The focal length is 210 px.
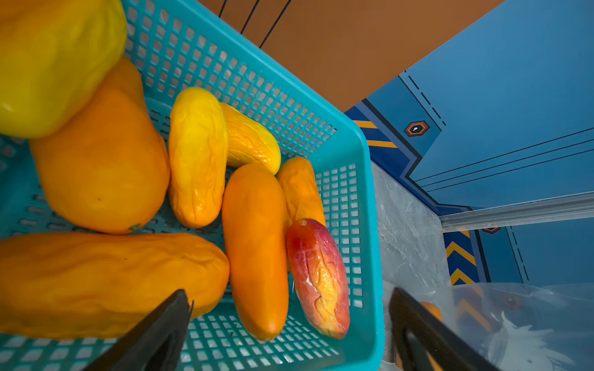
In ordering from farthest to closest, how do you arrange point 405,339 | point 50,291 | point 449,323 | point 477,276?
point 477,276
point 449,323
point 50,291
point 405,339

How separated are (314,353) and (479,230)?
2.524 ft

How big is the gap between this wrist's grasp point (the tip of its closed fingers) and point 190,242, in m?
0.108

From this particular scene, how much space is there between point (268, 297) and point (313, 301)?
0.136ft

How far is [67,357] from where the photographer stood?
0.368 ft

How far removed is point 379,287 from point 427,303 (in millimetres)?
259

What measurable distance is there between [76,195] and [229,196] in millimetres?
104

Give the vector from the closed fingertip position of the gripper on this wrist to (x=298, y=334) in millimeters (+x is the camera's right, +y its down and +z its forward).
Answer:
(8, 91, 111)

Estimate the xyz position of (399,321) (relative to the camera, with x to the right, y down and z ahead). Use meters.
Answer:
(0.048, 0.058, 0.091)

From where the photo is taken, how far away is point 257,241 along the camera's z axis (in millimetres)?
185

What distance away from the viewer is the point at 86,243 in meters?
0.128

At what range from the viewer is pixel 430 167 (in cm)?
54.2

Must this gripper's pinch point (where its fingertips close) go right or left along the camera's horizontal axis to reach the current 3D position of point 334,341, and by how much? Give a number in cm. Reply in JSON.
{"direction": "right", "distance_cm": 4.3}

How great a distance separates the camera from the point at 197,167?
6.86 inches

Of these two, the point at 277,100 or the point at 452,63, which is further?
the point at 452,63

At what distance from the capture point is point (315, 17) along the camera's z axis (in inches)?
12.16

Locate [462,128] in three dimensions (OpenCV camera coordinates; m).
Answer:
(0.351, -0.102, 0.424)

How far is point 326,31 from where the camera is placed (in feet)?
1.053

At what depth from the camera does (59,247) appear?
4.79 inches

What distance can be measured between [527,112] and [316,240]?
1.560ft

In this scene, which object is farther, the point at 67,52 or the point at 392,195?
the point at 392,195

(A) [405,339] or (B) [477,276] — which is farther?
(B) [477,276]

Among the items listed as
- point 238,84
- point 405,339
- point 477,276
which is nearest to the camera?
point 405,339

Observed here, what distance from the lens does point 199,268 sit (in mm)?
156

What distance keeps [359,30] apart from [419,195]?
530 mm

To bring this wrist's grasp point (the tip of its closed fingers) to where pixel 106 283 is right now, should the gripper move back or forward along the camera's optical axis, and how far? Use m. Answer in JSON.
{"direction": "forward", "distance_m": 0.027}

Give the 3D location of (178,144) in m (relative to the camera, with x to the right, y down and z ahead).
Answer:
(-0.089, -0.028, 0.166)
